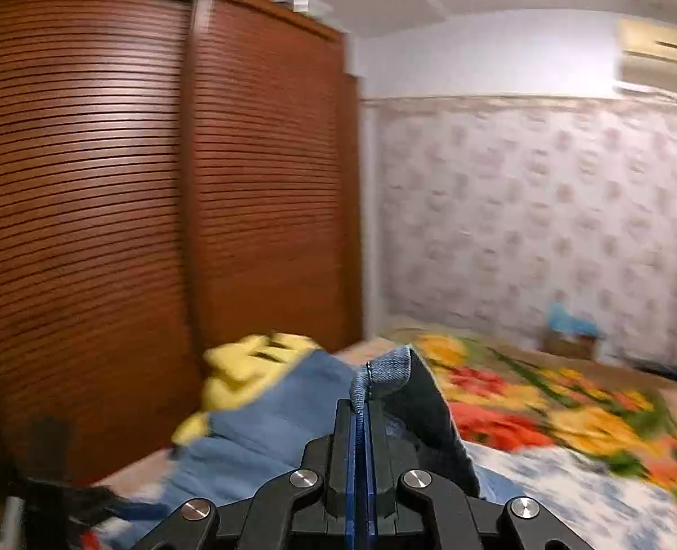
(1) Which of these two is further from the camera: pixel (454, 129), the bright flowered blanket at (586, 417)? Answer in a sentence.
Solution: Of the pair pixel (454, 129) and the bright flowered blanket at (586, 417), the one farther out is pixel (454, 129).
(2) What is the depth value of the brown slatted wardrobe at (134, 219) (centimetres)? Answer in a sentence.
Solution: From where the picture was taken, the brown slatted wardrobe at (134, 219) is about 79.6 centimetres away.
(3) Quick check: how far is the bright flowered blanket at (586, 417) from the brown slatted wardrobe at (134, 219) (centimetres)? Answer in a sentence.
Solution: distance from the bright flowered blanket at (586, 417) to the brown slatted wardrobe at (134, 219) is roughly 140.5 centimetres
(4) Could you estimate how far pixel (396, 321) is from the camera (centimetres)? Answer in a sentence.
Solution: Pixel (396, 321) lies at roughly 243.5 centimetres from the camera.
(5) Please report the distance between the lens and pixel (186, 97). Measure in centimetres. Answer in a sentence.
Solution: Measured from the camera, pixel (186, 97) is 83.8 centimetres away.
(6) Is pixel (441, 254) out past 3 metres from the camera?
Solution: no
